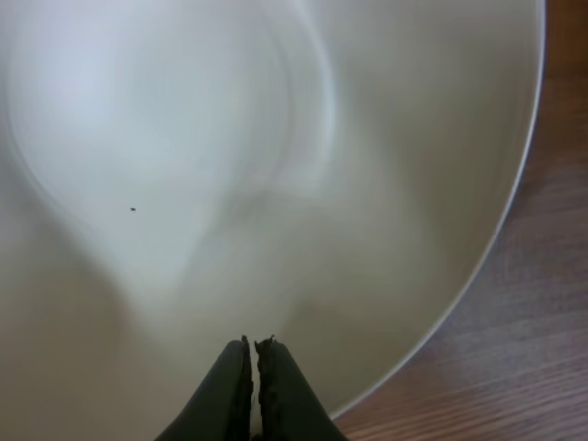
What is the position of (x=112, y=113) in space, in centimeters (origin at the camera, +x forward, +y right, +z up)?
(13.0, -6.2, 3.6)

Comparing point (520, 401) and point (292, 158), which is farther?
point (520, 401)

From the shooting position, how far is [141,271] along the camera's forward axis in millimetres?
137

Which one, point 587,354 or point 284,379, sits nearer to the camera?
point 284,379

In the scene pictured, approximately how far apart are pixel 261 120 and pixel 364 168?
1.60 inches

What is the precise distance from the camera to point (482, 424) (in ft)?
0.832

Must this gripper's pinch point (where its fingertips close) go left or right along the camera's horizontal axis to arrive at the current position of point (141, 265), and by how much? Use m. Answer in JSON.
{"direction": "left", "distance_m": 0.046}

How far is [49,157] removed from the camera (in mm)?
125

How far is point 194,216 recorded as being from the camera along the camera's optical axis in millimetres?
144

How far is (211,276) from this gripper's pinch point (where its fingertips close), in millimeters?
52

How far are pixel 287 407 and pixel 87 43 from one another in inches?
4.82

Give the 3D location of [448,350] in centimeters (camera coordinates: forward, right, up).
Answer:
(23.5, 8.9, -7.5)

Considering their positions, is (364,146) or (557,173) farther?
(557,173)

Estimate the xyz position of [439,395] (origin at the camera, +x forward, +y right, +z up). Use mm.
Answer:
(240, 85, -103)

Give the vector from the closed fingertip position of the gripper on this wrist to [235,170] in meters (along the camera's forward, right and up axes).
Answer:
(0.051, -0.013, 0.052)

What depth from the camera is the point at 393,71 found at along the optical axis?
0.134m

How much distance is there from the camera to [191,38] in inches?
5.17

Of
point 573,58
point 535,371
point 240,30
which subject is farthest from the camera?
point 535,371

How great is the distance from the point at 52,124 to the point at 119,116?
0.021 m

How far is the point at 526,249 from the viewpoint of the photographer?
0.766 feet

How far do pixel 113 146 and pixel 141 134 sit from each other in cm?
1.0

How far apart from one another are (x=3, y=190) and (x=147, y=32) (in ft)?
0.225

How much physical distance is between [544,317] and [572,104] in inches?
4.82

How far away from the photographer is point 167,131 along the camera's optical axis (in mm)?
137

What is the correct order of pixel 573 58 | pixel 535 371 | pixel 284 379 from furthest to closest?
pixel 535 371, pixel 573 58, pixel 284 379

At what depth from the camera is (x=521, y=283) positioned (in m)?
0.238

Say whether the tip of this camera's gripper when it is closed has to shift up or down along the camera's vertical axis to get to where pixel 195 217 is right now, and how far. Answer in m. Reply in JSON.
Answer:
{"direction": "up", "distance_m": 0.035}
